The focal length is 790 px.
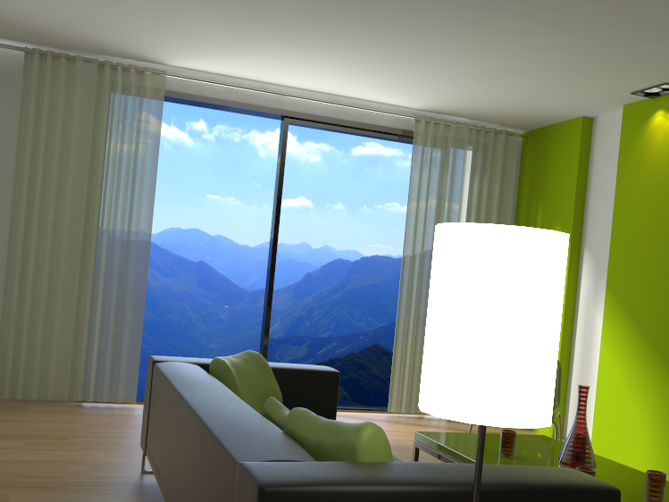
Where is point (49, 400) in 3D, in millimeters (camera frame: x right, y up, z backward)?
(-2167, -1139, -6000)

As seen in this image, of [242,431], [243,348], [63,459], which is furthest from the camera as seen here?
[243,348]

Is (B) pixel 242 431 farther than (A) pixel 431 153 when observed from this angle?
No

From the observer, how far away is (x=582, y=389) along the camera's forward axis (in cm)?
347

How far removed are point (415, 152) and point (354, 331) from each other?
639cm

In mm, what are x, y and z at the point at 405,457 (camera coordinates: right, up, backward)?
(467, -1352, -5120)

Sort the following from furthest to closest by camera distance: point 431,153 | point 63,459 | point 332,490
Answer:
point 431,153 > point 63,459 > point 332,490

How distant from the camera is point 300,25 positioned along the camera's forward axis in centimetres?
489

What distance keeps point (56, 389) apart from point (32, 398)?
0.58 feet

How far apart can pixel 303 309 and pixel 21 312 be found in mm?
7285

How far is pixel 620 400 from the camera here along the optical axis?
5667 mm

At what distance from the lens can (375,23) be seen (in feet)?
15.5

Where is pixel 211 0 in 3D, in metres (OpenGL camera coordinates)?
(-0.70, 1.43, -4.60)

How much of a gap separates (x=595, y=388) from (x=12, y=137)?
4817mm

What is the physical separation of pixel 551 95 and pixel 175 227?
7734 millimetres

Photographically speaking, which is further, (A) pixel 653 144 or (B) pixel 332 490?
(A) pixel 653 144

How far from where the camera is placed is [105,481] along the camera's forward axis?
392 cm

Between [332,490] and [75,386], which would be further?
[75,386]

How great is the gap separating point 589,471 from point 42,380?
4.25 m

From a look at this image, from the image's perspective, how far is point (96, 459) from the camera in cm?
434

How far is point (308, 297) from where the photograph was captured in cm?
1290

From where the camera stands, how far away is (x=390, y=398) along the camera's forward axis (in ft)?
22.3

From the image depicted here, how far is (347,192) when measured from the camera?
12980 millimetres
